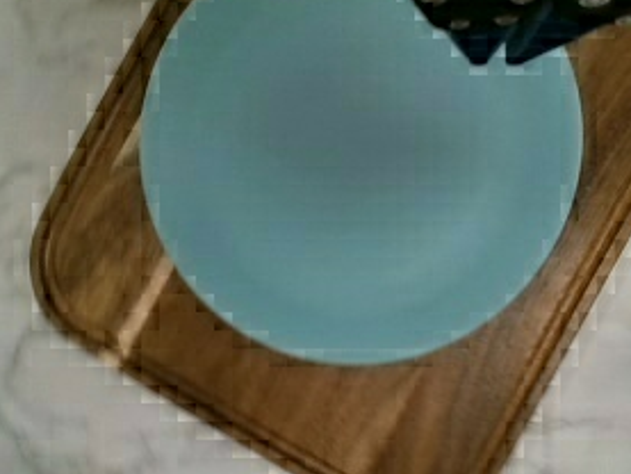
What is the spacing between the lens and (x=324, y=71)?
1.377 ft

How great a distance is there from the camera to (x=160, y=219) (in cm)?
42.0

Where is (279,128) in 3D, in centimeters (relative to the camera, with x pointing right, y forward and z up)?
(-2.2, 42.2, 6.5)

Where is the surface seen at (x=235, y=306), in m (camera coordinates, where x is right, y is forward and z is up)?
(-0.046, 0.411, -0.040)

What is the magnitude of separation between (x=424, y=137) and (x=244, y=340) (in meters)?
0.162

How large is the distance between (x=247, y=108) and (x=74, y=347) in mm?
187

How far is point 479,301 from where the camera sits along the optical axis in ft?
1.264

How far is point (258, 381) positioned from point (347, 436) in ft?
0.203

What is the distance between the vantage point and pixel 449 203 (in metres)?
0.402

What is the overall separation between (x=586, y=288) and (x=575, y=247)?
2.4 centimetres

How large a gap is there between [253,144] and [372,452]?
19.5cm

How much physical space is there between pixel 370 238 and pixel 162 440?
7.12 inches

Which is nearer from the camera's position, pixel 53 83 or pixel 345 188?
pixel 345 188

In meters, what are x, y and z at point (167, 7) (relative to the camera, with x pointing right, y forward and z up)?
(-0.093, 0.451, 0.145)

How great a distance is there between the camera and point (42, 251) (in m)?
0.453

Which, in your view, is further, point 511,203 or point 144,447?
point 144,447

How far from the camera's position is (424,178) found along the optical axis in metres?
0.406

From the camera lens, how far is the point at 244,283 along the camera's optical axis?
1.359 feet

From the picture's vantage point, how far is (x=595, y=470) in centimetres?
40.4

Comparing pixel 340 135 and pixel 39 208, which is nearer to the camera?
pixel 340 135

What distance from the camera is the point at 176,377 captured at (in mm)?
436
